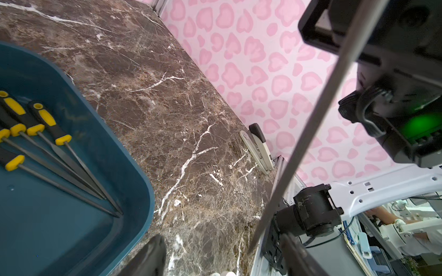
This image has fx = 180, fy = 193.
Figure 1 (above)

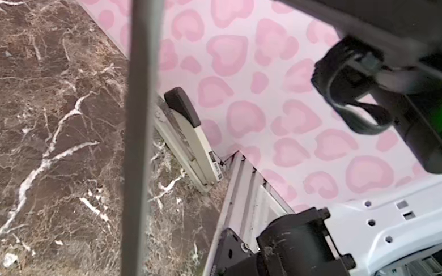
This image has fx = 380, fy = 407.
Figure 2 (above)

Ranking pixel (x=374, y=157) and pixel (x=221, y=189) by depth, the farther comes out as pixel (x=374, y=157).
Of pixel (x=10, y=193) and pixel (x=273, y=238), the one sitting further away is pixel (x=273, y=238).
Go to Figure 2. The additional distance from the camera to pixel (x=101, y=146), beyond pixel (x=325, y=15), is thirty-six centimetres.
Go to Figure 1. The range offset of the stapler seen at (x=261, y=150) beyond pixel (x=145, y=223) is thirty-six centimetres.
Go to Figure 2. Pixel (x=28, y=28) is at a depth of forty-six centimetres.
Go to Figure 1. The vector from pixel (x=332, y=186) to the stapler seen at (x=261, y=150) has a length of twenty-one centimetres.
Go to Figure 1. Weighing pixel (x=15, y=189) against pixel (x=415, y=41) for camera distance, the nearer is pixel (x=415, y=41).
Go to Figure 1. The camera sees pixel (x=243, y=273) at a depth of thirty-one centimetres.
